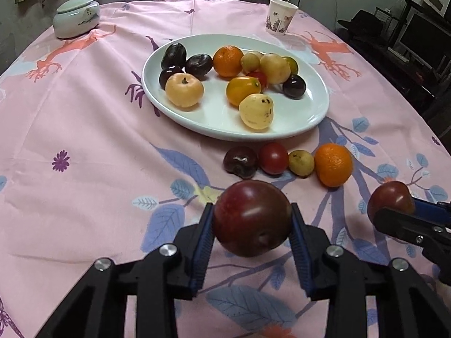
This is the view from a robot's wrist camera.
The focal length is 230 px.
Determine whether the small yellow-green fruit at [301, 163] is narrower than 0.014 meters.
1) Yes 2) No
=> 2)
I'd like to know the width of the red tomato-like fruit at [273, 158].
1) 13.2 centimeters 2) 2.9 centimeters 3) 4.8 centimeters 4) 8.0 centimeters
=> 2)
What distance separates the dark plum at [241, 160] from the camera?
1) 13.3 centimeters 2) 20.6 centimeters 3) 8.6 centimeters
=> 2)
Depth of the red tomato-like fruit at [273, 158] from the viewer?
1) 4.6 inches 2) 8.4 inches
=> 2)
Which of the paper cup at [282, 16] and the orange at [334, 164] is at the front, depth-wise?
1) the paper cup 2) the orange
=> 2)
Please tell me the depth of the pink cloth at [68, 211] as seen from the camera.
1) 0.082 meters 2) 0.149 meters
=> 2)
